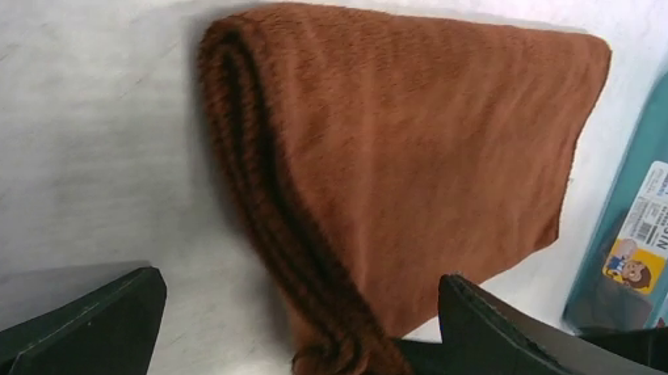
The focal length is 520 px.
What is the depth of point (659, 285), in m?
0.491
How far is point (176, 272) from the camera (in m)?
0.159
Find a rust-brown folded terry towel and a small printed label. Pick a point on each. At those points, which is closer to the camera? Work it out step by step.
Rust-brown folded terry towel: at (423, 152), depth ~ 20.9 cm
Small printed label: at (651, 224), depth ~ 49.4 cm
Comparison: 20.9 < 49.4
Closer to the camera: rust-brown folded terry towel
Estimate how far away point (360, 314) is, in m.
0.166
